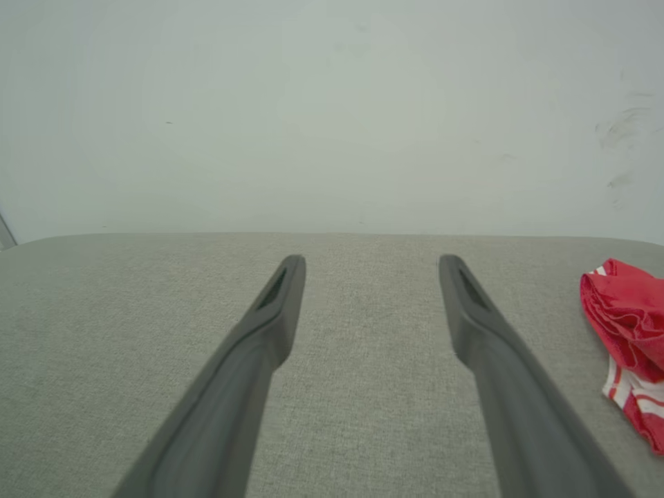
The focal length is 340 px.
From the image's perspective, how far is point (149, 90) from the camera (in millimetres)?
691

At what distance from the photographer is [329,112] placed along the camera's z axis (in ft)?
2.033

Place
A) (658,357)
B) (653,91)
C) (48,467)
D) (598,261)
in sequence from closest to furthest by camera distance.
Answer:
(658,357)
(48,467)
(598,261)
(653,91)

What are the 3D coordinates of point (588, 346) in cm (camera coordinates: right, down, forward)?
(20.9, 8.0, 25.1)

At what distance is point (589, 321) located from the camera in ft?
0.902

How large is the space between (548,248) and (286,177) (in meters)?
0.494

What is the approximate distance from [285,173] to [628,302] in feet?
1.952

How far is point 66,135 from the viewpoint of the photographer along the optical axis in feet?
2.591

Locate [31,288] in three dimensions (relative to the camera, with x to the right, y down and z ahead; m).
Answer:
(-0.384, 0.050, 0.458)

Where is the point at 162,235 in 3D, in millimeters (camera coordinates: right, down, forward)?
(-290, -24, 608)

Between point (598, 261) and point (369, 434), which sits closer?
point (369, 434)

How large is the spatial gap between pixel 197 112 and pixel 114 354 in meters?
0.522

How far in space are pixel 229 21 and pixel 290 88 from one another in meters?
0.148

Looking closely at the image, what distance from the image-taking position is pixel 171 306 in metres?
0.372

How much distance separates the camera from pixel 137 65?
67.4cm

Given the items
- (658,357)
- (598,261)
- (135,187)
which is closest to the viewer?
(658,357)

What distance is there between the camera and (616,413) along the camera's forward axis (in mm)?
202

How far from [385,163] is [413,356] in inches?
17.62

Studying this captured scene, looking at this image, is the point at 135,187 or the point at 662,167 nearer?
the point at 662,167

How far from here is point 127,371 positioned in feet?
0.973

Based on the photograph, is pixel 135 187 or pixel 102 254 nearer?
pixel 102 254

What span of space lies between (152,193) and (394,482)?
79.7cm

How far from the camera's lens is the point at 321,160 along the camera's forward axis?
66.5cm
